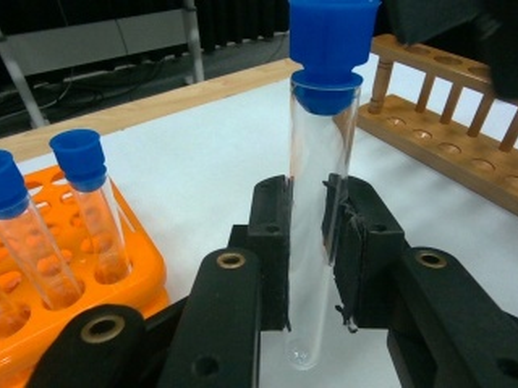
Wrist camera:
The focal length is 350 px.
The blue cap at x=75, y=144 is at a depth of 12cm.
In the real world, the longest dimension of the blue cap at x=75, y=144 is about 2cm.
